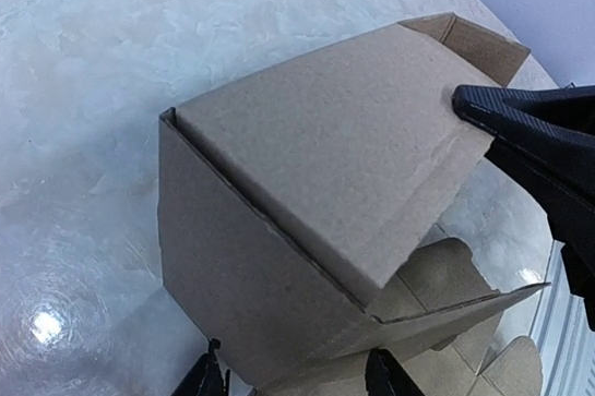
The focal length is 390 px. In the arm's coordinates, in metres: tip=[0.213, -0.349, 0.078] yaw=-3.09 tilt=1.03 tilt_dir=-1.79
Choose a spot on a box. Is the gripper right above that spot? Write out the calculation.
Box: at (309, 171)
Going straight down, the gripper lands at: (295, 368)
Gap right in the image ≈ -0.012 m (as if seen from straight overhead; perspective puts the point's pixel right of the landing spot)
Gap up in the image ≈ 0.038 m
Image right, in the arm's axes = (cos(yaw), sin(yaw)) = (cos(-3.09), sin(-3.09)) = (-0.999, -0.052)
Image up, in the arm's axes = (-sin(yaw), cos(yaw)) = (0.052, -0.999)
Move = gap right × image right + gap up × image up = -0.012 × (-0.999, -0.052) + 0.038 × (0.052, -0.999) = (0.014, -0.037) m
Goal = tip + move = (0.213, -0.349) + (0.014, -0.037) = (0.227, -0.386) m
Length of the move = √(0.014² + (-0.037)²) = 0.040 m
Lined up (within 0.02 m)? 0.040 ≥ 0.02, so no
